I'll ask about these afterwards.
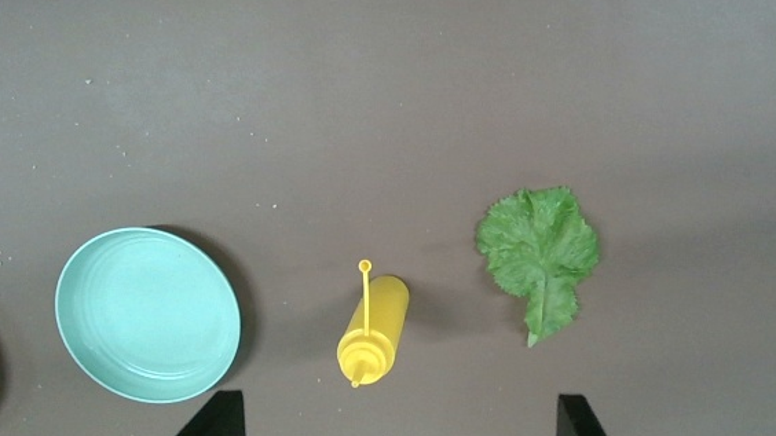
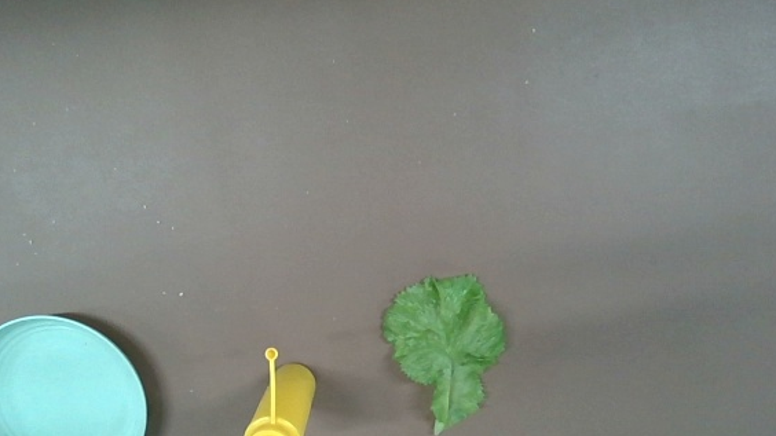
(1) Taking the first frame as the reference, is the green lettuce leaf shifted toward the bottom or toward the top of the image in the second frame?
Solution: toward the bottom
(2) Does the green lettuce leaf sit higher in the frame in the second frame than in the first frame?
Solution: no
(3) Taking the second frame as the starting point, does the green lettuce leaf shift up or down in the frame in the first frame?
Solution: up
